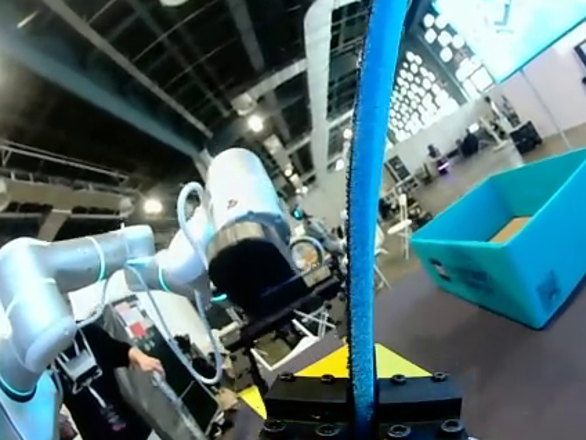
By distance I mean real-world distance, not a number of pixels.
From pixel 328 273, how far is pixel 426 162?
7204mm

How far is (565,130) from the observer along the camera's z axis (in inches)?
134.68

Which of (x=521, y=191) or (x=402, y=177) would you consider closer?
(x=521, y=191)

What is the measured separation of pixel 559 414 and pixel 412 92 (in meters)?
7.855

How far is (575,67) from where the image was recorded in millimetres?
2617

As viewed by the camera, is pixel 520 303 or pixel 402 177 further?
pixel 402 177

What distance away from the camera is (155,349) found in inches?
100.29

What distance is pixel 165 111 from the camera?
18.208ft

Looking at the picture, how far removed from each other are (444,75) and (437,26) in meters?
1.308

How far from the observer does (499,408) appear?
0.208m

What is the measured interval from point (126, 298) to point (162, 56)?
4062 mm

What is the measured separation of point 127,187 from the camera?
640.6 cm

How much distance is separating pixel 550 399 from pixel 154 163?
7447mm

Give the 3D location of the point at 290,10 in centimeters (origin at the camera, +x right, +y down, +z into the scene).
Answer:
(-32.1, -408.7, 467.3)

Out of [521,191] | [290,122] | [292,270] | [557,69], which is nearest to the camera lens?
[292,270]

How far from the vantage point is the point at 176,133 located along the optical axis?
5.973m

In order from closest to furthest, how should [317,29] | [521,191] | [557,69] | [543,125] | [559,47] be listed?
1. [521,191]
2. [559,47]
3. [557,69]
4. [543,125]
5. [317,29]

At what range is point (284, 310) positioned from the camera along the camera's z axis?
0.899ft

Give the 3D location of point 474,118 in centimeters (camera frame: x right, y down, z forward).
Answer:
(423.3, -259.5, 575.5)

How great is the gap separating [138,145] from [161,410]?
531.6cm

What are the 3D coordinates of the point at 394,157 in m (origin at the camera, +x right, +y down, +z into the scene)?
(2.480, -1.609, 6.853)

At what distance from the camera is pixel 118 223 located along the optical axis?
609.9 cm
